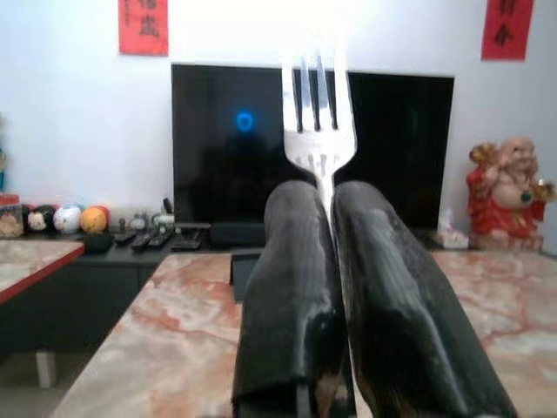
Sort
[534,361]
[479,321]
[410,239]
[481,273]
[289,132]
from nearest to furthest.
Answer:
1. [410,239]
2. [289,132]
3. [534,361]
4. [479,321]
5. [481,273]

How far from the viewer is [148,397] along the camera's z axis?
1.186ft

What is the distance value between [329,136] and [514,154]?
1596 millimetres

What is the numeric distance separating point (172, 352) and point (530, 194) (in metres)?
1.502

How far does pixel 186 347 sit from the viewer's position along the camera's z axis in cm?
45.1

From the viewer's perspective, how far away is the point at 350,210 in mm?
79

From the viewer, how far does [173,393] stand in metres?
0.368

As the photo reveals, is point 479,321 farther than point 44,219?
No

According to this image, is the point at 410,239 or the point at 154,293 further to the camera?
the point at 154,293

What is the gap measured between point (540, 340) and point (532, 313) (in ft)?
0.298

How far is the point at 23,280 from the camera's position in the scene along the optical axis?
25.94 inches

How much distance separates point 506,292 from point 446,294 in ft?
2.282

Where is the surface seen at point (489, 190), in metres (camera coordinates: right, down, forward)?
(0.835, -0.073, 1.412)

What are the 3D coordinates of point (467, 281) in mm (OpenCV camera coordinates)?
(360, 141, 680)

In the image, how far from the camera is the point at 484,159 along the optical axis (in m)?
1.458

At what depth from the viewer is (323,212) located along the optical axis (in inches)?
3.29

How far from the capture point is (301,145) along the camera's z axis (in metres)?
0.121
